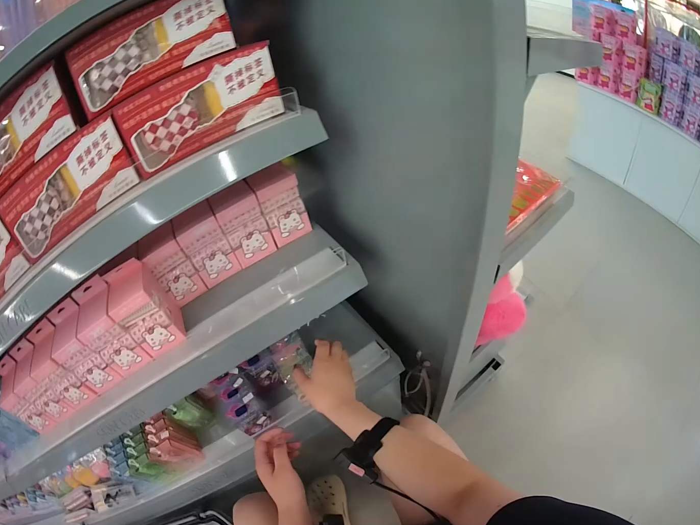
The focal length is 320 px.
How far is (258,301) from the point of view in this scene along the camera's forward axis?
1.593 ft

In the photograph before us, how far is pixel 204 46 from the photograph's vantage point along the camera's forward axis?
269 millimetres

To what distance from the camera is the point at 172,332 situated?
0.43 metres

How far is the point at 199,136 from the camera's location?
1.044 feet

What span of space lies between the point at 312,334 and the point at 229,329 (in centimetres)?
34.2

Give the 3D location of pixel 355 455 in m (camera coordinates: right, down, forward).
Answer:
(0.007, 0.276, 0.391)

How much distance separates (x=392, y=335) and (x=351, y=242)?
0.867 feet

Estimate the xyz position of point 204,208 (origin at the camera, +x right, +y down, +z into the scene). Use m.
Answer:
(-0.249, -0.094, 0.493)

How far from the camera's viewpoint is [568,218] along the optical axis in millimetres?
1701

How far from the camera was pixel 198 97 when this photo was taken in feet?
0.97

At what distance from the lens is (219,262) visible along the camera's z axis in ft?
1.68

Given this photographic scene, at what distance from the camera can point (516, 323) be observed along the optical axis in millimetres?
502

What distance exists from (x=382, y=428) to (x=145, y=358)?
0.39 meters

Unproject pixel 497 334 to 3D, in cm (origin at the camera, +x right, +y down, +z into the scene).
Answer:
(25.7, 12.4, 49.4)

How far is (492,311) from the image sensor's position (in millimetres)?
484

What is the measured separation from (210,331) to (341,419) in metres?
0.24
